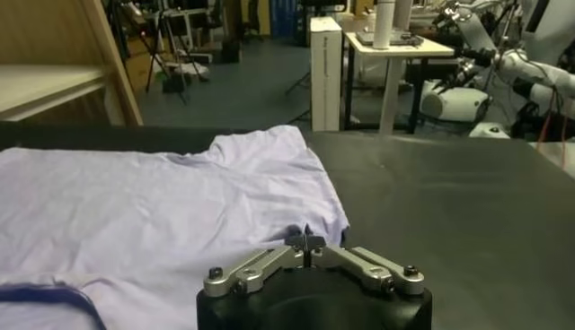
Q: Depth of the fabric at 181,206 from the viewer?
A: 35.9 centimeters
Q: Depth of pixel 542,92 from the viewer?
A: 139.1 centimeters
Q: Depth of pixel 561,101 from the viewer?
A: 122.6 centimeters
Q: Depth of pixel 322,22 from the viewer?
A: 132.8 centimeters
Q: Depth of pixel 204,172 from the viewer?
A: 42.4 centimeters
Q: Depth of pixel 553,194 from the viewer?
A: 35.8 centimeters
